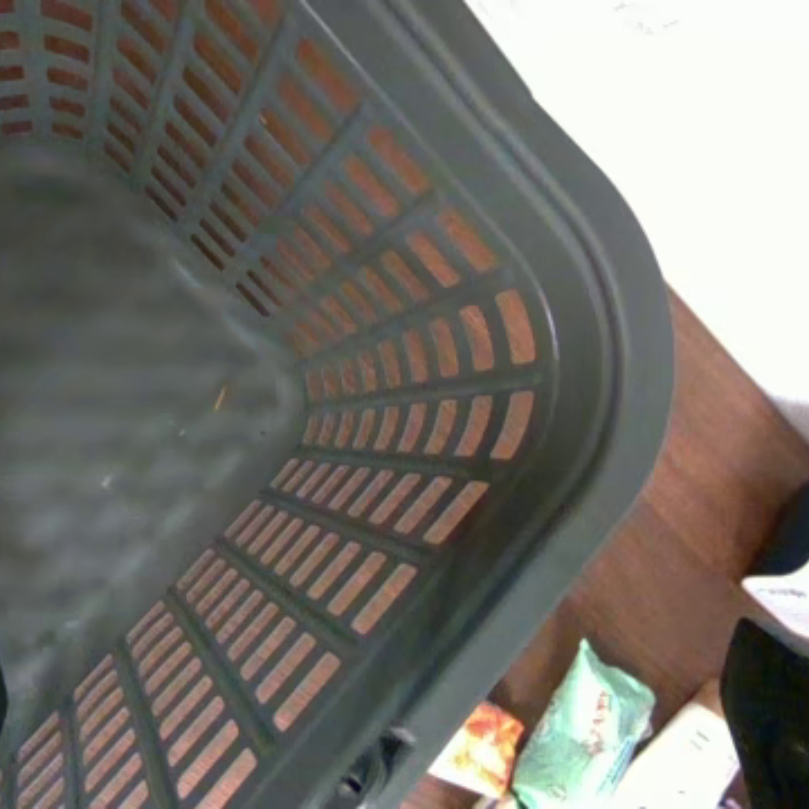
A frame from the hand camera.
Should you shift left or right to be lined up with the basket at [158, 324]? left
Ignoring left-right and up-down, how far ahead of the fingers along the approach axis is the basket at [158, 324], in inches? 12.8
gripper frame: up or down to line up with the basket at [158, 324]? down
